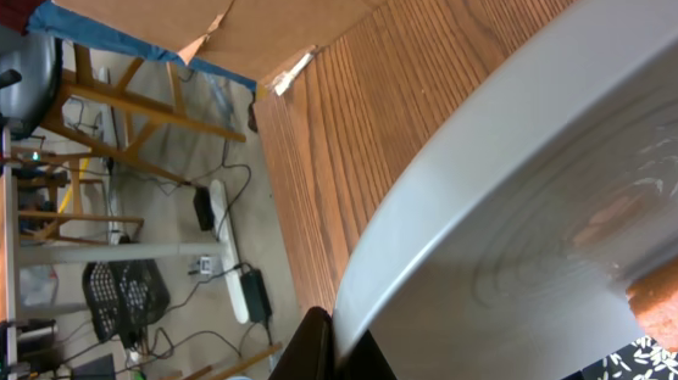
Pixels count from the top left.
1. Tell me how far into the scene pixel (331, 194) sits, measured from the camera. Report lengths in cm.
38.5cm
2. I'd like to know the distance between pixel (16, 294) and pixel (331, 194). Report lengths in cm.
110.8cm
3. which one closer to camera, pixel (234, 48) or pixel (194, 190)?
Pixel (234, 48)
4. What's farther from the viewpoint: pixel (168, 46) or pixel (16, 294)?
Pixel (16, 294)
5. If I'm looking through this camera, how far away is pixel (157, 102)? Report lengths in cm.
147.8cm
6. the depth at pixel (167, 207)? Report lengths in cm.
206.3cm
